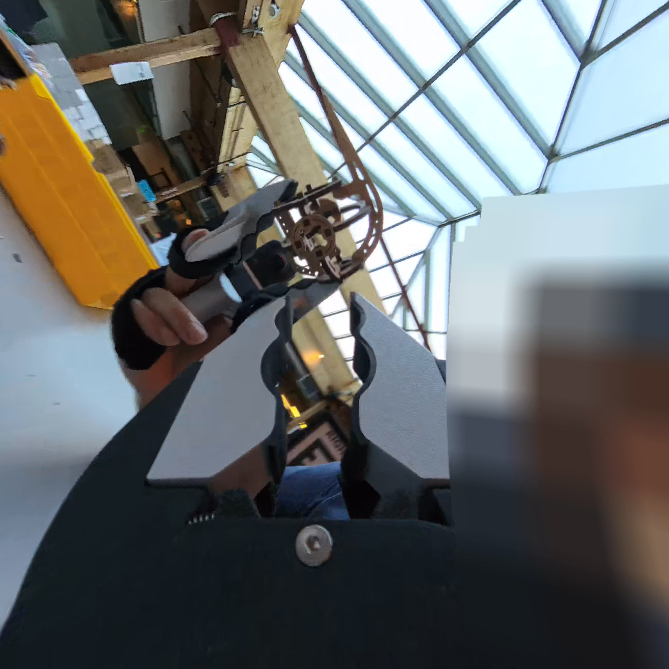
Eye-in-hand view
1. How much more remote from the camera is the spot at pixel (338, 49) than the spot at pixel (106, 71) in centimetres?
Along the depth axis, the spot at pixel (338, 49) lies beyond the spot at pixel (106, 71) by 114 centimeters.
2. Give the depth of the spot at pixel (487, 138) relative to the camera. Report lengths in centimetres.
The spot at pixel (487, 138) has a depth from the camera of 474 centimeters.
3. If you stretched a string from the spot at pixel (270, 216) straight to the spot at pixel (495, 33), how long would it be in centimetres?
The direct distance between the spot at pixel (270, 216) and the spot at pixel (495, 33) works out to 513 centimeters.
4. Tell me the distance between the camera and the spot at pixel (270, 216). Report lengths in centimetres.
From where the picture was taken, the spot at pixel (270, 216) is about 19 centimeters away.
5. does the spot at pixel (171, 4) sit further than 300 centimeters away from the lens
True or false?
true
